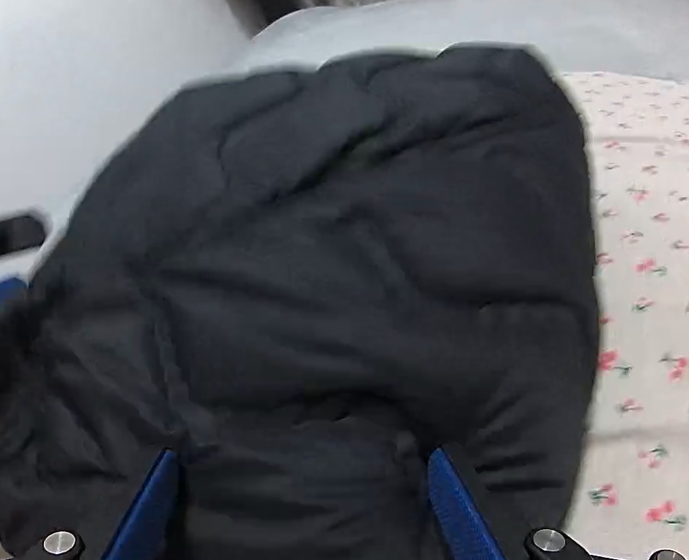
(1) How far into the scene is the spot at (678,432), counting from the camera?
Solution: roughly 0.174 m
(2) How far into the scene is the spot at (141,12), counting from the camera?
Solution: roughly 1.611 m
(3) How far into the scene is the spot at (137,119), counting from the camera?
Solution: roughly 1.655 m
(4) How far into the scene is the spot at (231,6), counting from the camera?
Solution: roughly 2.144 m
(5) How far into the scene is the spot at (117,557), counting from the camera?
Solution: roughly 0.063 m
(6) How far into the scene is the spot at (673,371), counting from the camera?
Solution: roughly 0.198 m
